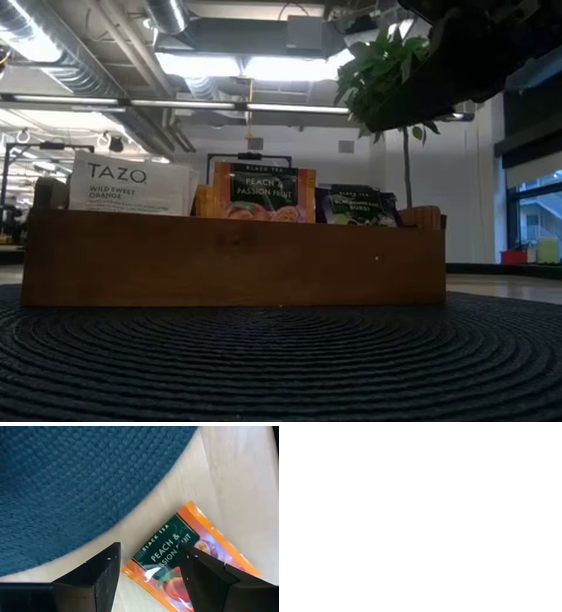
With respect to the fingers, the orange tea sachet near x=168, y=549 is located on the right.
